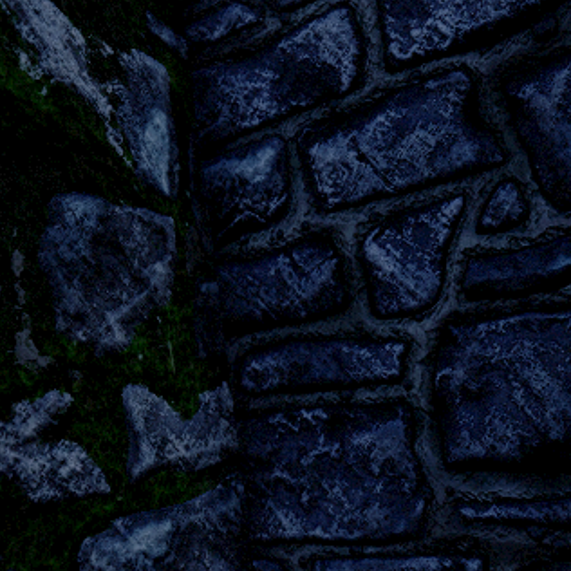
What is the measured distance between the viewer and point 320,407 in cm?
218

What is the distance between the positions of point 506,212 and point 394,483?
1020mm

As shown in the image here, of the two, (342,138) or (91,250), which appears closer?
(91,250)

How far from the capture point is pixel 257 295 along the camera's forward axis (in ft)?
7.82

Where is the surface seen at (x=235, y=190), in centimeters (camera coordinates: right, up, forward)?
(-19, 37, 249)

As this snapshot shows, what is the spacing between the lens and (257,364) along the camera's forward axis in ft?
7.70

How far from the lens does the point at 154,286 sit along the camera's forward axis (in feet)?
7.06

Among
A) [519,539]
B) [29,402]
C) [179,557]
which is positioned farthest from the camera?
[179,557]

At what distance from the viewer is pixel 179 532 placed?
6.41 ft

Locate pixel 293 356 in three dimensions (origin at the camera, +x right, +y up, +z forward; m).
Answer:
(0.04, -0.29, 2.27)

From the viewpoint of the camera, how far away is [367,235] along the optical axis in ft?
7.11

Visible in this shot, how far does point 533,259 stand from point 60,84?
5.29 ft

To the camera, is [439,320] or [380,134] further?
[380,134]

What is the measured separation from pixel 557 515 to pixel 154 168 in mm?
1886

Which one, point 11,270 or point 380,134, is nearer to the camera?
point 11,270

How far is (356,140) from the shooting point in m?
2.24

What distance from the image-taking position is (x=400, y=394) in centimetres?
203

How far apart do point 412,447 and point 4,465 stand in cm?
127

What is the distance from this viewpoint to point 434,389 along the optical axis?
196 centimetres

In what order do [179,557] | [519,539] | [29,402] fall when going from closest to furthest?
1. [29,402]
2. [519,539]
3. [179,557]

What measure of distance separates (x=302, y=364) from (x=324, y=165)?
77 centimetres

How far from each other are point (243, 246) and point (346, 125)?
2.04 feet

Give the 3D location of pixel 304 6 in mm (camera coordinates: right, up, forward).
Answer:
(88, 1054, 2416)
